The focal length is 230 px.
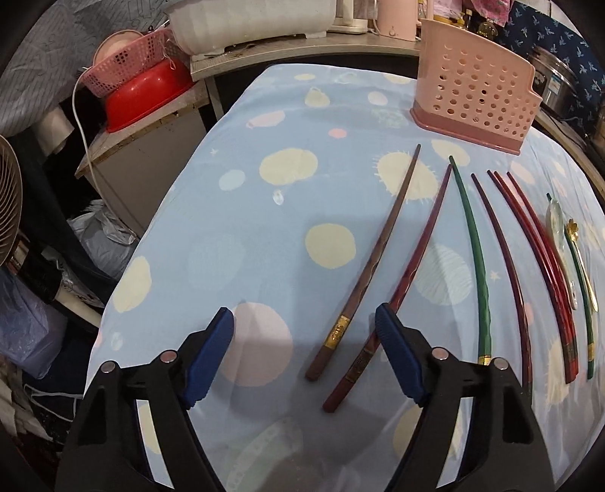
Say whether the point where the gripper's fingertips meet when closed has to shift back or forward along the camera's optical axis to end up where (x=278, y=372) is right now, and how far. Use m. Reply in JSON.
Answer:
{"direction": "back", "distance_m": 0.019}

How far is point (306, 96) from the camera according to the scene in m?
0.27

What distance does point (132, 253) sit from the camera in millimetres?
557

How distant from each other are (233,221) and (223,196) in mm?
31

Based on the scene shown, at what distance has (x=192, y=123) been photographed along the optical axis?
406 millimetres

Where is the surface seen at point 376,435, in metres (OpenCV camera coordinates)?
(0.038, 0.099, 0.087)

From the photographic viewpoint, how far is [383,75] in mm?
301

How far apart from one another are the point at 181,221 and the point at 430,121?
0.30m

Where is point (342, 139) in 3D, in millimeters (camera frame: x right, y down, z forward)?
(40, -108, 217)

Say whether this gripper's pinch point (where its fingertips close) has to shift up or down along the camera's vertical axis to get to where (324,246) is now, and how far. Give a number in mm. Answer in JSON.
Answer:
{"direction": "up", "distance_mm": 34}

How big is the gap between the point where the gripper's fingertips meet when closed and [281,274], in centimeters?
2.5

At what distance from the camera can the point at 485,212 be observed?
162 millimetres

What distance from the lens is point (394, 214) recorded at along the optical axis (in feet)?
0.54

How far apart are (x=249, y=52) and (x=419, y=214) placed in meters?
0.42

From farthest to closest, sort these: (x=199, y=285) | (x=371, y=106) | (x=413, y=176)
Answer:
(x=371, y=106), (x=413, y=176), (x=199, y=285)

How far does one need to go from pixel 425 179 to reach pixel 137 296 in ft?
0.83

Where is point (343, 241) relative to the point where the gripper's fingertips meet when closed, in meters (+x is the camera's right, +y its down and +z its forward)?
(0.027, -0.038, 0.024)

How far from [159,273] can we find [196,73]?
0.35 meters

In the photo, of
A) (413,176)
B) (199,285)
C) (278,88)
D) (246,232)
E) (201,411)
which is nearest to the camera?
(201,411)

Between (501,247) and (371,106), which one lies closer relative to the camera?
(501,247)

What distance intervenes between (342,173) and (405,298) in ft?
0.37

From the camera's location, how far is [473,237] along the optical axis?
0.487 ft

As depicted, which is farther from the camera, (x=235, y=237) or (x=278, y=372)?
(x=235, y=237)

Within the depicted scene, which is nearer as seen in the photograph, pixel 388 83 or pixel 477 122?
pixel 477 122

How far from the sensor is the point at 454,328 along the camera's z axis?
116mm

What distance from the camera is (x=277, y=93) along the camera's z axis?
0.913 ft

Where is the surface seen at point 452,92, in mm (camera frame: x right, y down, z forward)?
(176, -181, 186)
